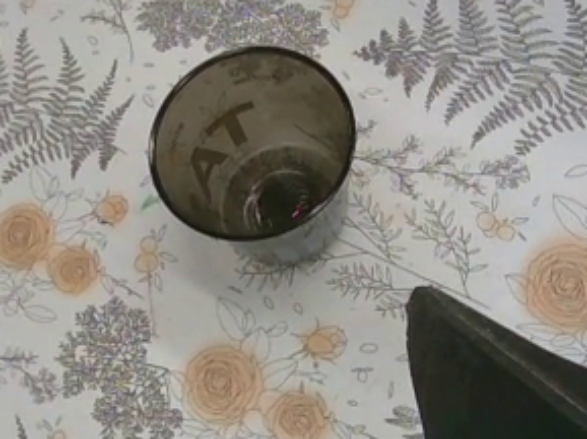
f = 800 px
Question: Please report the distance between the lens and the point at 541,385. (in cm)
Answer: 10 cm.

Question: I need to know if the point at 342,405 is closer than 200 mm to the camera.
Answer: Nope.

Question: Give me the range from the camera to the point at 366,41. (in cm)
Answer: 45 cm.

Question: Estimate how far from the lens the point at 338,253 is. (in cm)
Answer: 41 cm.

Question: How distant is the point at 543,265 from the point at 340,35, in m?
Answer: 0.16 m.

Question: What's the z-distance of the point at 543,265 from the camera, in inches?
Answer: 16 in.

